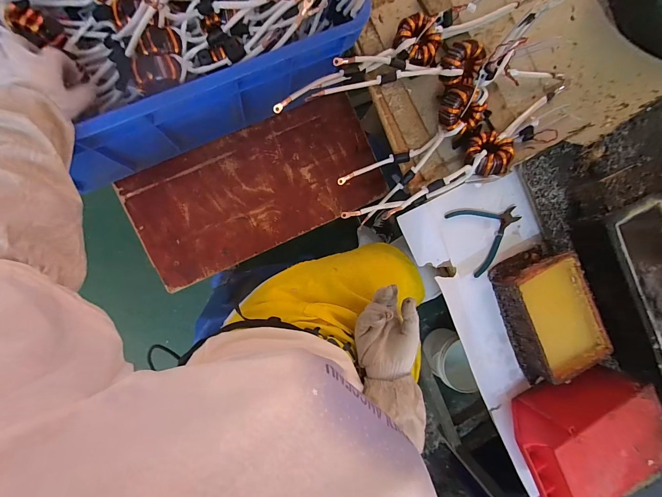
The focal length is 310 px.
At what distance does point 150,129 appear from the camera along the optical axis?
0.467 metres

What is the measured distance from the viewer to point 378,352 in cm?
43.5

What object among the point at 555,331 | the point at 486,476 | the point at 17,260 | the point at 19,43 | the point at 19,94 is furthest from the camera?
the point at 486,476

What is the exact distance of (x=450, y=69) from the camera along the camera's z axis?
53.0cm

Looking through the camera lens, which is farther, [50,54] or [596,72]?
[596,72]

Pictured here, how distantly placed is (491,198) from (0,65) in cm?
74.8

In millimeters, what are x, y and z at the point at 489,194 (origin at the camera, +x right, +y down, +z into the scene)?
(293, -100, 563)

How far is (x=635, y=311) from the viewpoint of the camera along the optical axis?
20.94 inches

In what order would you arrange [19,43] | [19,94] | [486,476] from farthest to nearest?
[486,476], [19,43], [19,94]

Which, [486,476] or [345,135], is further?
[486,476]

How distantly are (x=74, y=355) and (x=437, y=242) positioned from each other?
0.519 meters

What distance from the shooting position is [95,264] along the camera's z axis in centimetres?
114.8

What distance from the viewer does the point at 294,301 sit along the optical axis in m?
0.486

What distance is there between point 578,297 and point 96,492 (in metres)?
0.683

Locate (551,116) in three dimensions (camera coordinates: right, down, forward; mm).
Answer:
(435, -261, 603)

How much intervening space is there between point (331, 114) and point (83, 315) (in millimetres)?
553

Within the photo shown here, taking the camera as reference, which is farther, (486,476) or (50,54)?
(486,476)

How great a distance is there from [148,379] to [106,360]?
0.047 metres

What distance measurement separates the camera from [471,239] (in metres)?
0.560

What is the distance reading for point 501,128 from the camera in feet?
1.956

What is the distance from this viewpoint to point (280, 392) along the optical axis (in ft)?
0.707

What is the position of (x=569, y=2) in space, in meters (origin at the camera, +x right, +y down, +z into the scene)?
(0.486, -0.499, 0.621)

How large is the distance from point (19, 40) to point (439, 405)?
1510 millimetres
